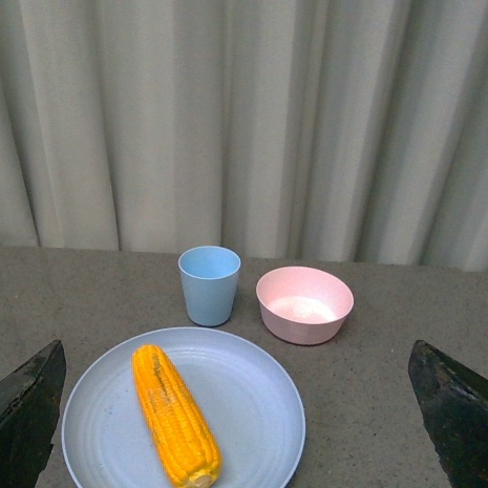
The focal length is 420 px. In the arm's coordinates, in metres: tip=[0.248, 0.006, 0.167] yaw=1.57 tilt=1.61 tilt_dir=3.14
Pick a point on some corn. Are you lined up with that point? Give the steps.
Corn: at (174, 419)
Going straight down, the gripper lands: below the image
Offset right in the image ≈ -0.032 m
Offset up in the image ≈ 0.172 m
Image right, in the arm's axes = (cos(yaw), sin(yaw)) = (cos(1.57), sin(1.57)) = (0.001, 1.000)
Image up, in the arm's axes = (-sin(yaw), cos(yaw)) = (-1.000, 0.001)
Move = offset right × image right + offset up × image up = -0.032 × (0.001, 1.000) + 0.172 × (-1.000, 0.001) = (-0.172, -0.032) m
New position = tip + move = (0.248, 0.006) + (-0.172, -0.032) = (0.076, -0.026) m
Distance to move = √((-0.172)² + (-0.032)²) = 0.175 m
Lined up (within 0.02 m)? 0.175 ≥ 0.02, so no
